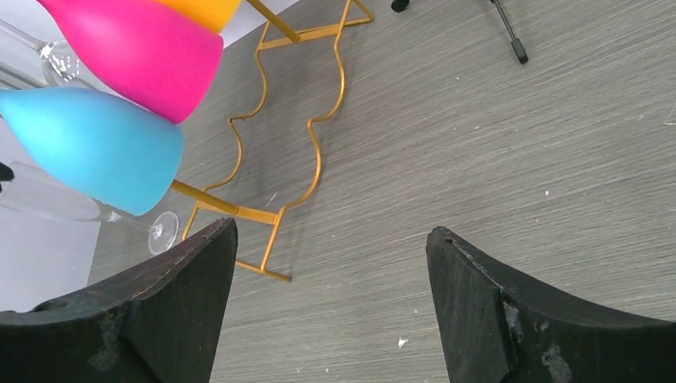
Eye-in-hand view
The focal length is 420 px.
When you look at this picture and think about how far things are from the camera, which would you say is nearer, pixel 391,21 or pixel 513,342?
Pixel 513,342.
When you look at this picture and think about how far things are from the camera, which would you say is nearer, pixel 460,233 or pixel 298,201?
Pixel 460,233.
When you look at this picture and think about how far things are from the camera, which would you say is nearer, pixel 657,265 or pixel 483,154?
Pixel 657,265.
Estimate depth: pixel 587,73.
347 millimeters.
